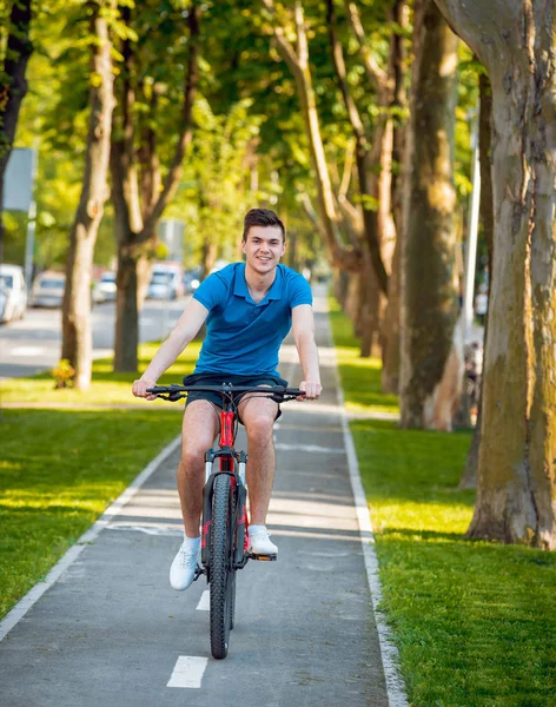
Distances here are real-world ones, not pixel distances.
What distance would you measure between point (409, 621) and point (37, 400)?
16.1m

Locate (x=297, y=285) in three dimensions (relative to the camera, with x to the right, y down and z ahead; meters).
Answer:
(0.09, -0.32, 7.25)

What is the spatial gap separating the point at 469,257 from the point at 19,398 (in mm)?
14117

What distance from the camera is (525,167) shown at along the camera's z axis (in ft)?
35.2

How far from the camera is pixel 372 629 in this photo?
782cm

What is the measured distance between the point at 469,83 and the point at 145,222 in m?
7.14

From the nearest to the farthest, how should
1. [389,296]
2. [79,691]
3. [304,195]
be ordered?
1. [79,691]
2. [389,296]
3. [304,195]

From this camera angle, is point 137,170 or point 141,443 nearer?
point 141,443

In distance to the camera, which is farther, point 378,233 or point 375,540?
point 378,233

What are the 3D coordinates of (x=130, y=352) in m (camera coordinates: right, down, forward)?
(-2.95, -0.01, 30.50)

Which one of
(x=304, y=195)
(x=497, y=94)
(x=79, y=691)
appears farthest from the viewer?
(x=304, y=195)

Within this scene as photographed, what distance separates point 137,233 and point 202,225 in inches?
557

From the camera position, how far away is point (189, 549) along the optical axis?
7.20 metres

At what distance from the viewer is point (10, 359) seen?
34.1 m

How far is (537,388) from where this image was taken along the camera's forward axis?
35.4ft

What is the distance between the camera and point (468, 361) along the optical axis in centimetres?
2619

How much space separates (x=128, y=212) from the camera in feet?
99.0

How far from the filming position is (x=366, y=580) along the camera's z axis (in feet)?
30.8

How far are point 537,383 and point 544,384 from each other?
5cm

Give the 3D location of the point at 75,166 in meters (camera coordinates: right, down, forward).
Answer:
(-5.54, -5.12, 41.94)

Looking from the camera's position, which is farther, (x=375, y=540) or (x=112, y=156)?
(x=112, y=156)

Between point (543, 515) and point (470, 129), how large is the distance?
25059mm

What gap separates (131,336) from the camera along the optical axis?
30.4 m
